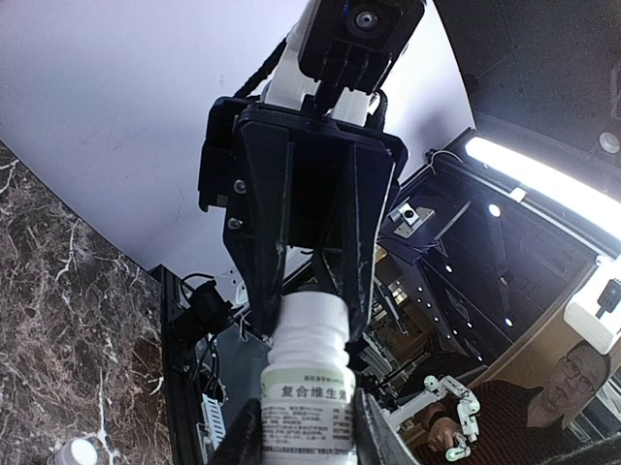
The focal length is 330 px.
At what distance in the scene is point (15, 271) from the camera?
33.0cm

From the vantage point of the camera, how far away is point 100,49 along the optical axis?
49.4 centimetres

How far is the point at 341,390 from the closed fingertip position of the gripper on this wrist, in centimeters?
1.6

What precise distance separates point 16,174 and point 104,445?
1.549 ft

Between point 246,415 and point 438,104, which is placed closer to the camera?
point 246,415

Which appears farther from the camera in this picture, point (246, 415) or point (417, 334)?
point (417, 334)

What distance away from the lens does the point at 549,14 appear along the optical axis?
1.471 metres

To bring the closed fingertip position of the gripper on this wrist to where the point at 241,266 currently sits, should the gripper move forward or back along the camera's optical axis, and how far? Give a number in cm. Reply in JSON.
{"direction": "forward", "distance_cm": 4.9}

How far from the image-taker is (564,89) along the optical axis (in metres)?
1.693

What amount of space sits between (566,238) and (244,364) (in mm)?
776

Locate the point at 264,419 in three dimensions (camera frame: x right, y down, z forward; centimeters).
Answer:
(-1.0, 5.0, 8.0)

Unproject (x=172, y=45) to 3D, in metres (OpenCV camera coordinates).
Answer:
(-0.254, -0.370, 0.544)

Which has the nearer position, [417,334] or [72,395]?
[72,395]

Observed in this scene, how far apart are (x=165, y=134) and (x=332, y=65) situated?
0.607 meters

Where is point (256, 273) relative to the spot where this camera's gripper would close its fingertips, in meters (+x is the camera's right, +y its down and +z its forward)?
(-0.017, -0.041, 0.016)

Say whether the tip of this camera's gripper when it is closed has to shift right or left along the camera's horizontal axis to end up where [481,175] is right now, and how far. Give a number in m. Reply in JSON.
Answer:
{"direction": "right", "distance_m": 0.430}

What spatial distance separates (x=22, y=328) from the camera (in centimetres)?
29.1

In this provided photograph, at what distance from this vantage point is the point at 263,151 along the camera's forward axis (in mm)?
126

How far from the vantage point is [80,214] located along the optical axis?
24.52 inches

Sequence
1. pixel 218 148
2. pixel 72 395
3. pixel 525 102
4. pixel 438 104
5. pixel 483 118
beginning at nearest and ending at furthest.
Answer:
pixel 218 148
pixel 72 395
pixel 438 104
pixel 525 102
pixel 483 118

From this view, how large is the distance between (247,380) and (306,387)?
0.710 m

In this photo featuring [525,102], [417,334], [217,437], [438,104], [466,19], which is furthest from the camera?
[417,334]

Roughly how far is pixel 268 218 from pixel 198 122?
24.00 inches

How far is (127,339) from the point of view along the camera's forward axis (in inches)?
18.38

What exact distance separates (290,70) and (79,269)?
0.508m

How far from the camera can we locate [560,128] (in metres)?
1.890

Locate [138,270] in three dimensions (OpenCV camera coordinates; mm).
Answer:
(-346, 77, 643)
